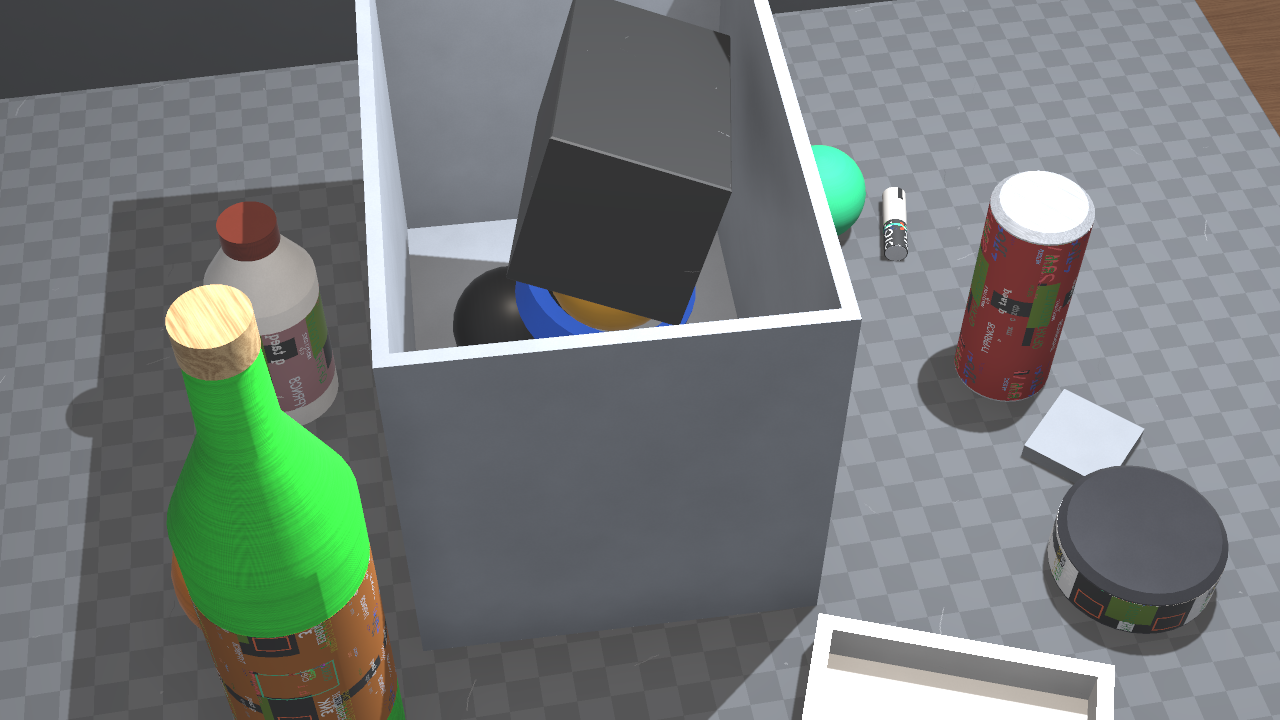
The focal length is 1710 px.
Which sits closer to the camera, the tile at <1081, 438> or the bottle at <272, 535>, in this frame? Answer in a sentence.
The bottle is nearer.
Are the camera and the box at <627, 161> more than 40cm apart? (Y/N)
Y
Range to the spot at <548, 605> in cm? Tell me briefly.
Roughly 83.4cm from the viewpoint.
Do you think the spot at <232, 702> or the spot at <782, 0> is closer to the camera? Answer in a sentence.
The spot at <232, 702> is in front.
